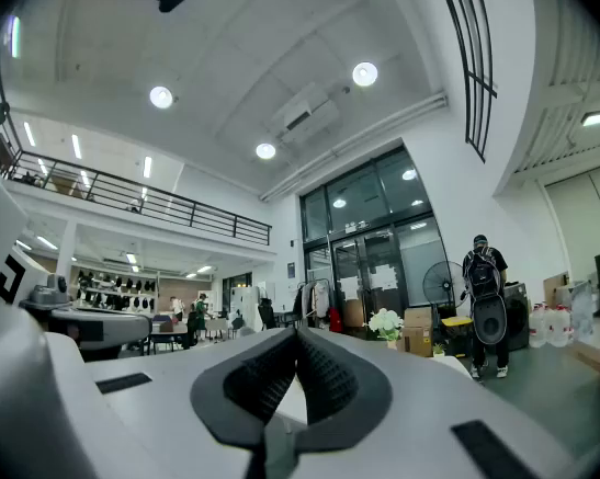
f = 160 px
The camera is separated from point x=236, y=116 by 432 centimeters.
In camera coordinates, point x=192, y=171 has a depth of 479 centimeters.
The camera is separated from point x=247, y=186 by 601 centimeters.
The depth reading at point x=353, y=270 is 419 centimeters.
